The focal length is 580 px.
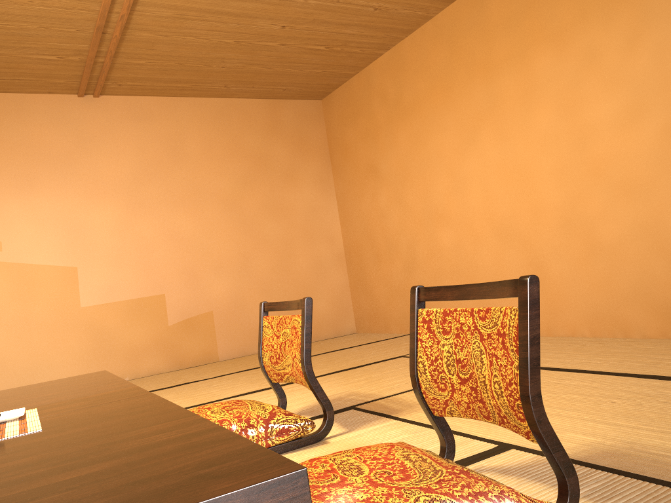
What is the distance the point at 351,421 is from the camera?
7.95 ft

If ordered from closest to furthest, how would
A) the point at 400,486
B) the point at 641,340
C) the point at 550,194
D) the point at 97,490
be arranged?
the point at 97,490 < the point at 400,486 < the point at 641,340 < the point at 550,194

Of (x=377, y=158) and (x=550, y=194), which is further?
(x=377, y=158)

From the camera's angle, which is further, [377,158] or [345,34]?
[377,158]

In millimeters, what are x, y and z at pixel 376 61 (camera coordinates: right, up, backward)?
(370, 1818, -5248)

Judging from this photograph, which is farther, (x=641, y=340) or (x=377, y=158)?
(x=377, y=158)

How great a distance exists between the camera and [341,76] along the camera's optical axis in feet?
18.2

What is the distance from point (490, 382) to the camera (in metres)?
1.35

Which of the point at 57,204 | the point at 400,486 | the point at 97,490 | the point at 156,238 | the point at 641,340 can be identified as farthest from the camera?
the point at 156,238

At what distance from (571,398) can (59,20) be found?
3.70 m

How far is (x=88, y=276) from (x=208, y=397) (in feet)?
6.65

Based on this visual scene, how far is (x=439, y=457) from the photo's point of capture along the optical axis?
139 cm

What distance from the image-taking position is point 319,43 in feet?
15.4

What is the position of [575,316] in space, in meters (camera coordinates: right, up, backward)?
(1.53, -0.34, -3.70)

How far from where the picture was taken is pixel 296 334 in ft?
7.54

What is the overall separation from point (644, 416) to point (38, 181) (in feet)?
15.3

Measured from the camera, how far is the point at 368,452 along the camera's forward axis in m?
1.43

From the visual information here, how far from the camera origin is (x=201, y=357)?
5.31 meters

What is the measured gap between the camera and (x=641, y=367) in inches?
103

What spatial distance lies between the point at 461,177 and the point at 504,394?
3.36 m

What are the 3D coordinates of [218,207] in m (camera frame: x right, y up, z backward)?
(-1.11, 0.52, -5.52)

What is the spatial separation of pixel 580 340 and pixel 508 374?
2583mm

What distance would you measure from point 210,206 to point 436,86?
2.33 metres
